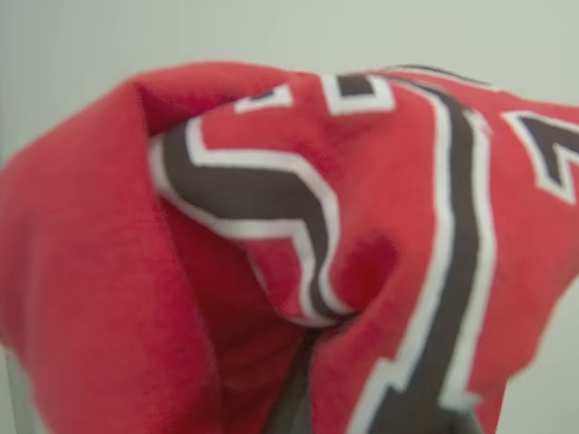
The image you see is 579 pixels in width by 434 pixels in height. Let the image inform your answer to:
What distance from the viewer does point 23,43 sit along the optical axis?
2.167 ft

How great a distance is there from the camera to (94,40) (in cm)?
62.8

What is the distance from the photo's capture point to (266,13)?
55.4cm

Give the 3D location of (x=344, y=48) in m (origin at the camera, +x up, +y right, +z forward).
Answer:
(0.191, 0.064, 0.529)

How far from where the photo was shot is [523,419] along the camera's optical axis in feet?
1.596

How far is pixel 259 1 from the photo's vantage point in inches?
21.90

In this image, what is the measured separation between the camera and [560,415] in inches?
18.61

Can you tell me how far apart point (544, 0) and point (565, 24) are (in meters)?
0.033

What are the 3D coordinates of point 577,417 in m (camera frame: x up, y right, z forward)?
(-0.231, 0.332, 0.466)

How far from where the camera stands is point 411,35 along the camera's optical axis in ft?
1.652

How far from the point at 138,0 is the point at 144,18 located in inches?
0.94

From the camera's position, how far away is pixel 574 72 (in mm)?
449

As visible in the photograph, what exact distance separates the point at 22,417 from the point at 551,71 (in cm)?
85.0

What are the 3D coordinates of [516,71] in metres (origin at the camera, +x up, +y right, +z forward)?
(0.156, 0.241, 0.470)

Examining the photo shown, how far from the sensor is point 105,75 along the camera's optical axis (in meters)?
0.626
